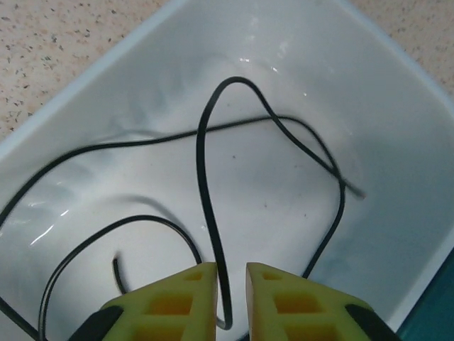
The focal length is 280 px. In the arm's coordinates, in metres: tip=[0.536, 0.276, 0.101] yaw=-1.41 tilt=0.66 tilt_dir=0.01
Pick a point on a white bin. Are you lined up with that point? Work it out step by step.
White bin: at (397, 141)
Going straight down, the gripper lands at: (217, 255)
Gap right in the image ~ 0.098 m
Gap up in the image ~ 0.062 m
Image right, in the arm's axes = (cos(yaw), sin(yaw)) = (cos(-1.41), sin(-1.41)) = (0.160, -0.987)
Image up, in the arm's axes = (-sin(yaw), cos(yaw)) = (0.987, 0.160)
Move = gap right * image right + gap up * image up = 0.098 * (0.160, -0.987) + 0.062 * (0.987, 0.160) = (0.077, -0.087) m
New position = tip + move = (0.536, 0.276) + (0.077, -0.087) = (0.613, 0.189) m
Distance to move = sqrt(0.077**2 + (-0.087)**2) = 0.116 m
Lined up (within 0.02 m)? 0.116 >= 0.02, so no
